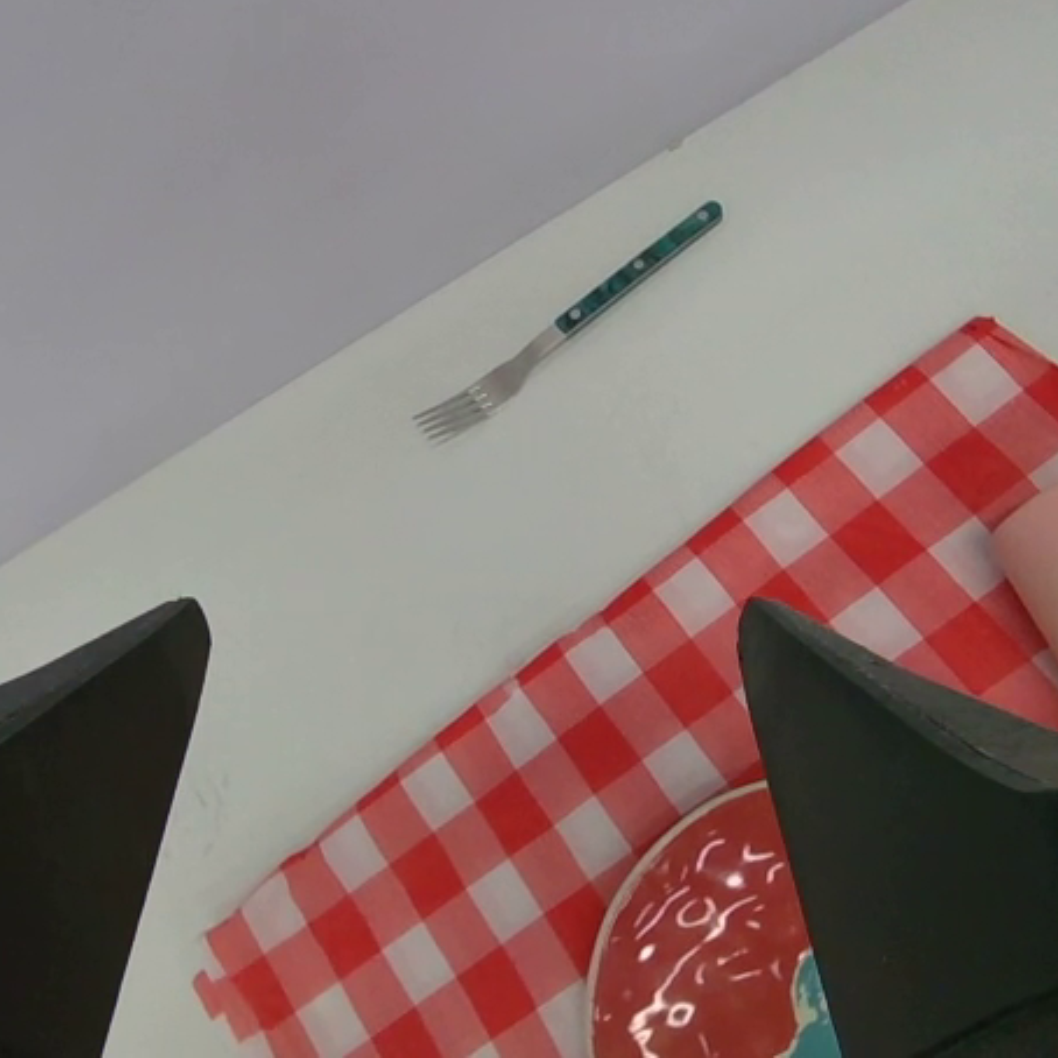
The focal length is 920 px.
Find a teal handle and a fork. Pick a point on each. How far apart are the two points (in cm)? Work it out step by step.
Teal handle: pixel (656, 255), depth ≈ 53.4 cm
Fork: pixel (476, 404), depth ≈ 55.3 cm
Difference across the image ≈ 13.5 cm
Depth difference = 55.3 − 53.4 = 1.9 cm
Total distance = √(difference across the image² + depth difference²) = √(13.5² + 1.9²) = 13.6 cm
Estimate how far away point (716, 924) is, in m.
0.417
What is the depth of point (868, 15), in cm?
52.6
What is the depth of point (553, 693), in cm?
48.0
